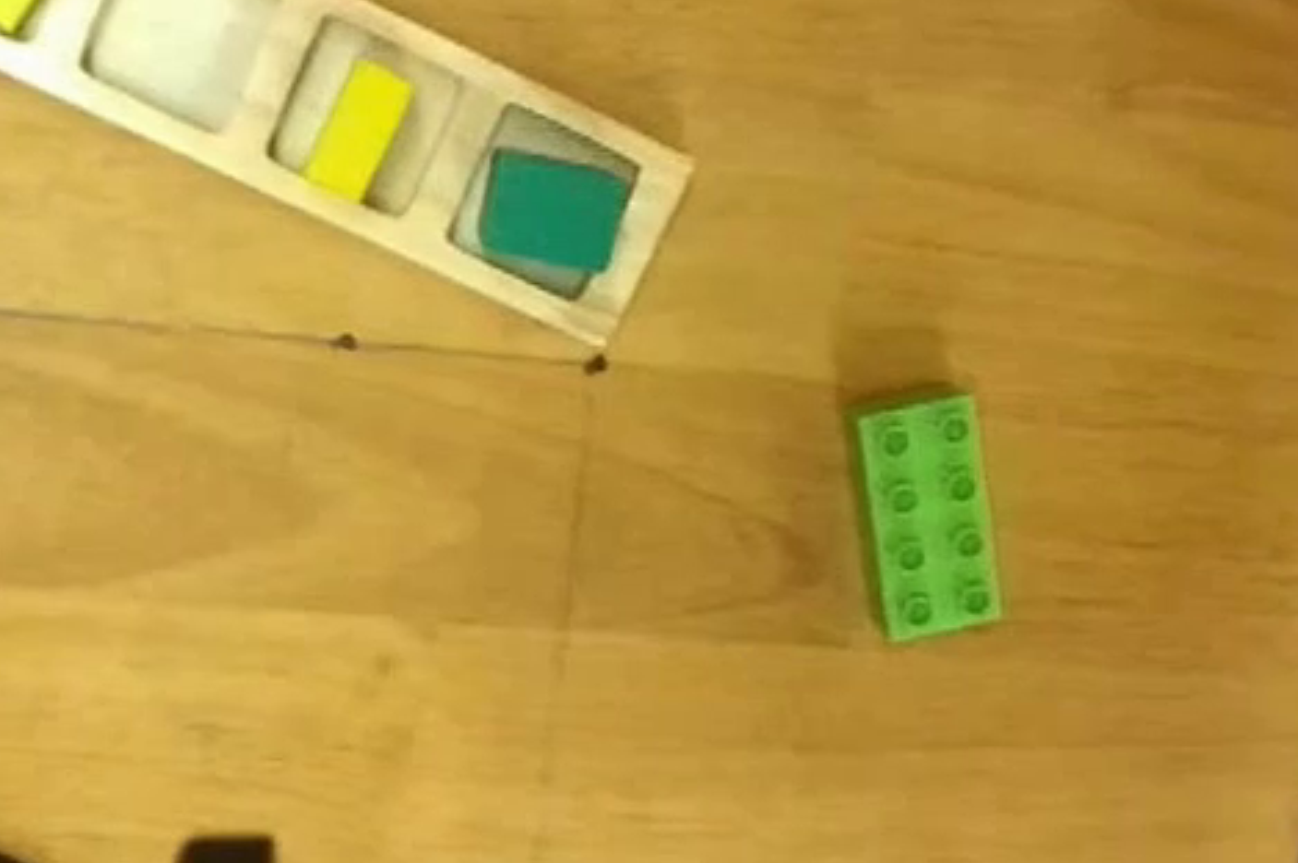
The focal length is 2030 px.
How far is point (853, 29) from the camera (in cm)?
52.5
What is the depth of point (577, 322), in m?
0.54
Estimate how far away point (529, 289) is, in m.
0.54
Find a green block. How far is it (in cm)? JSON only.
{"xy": [936, 585], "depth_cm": 55.1}
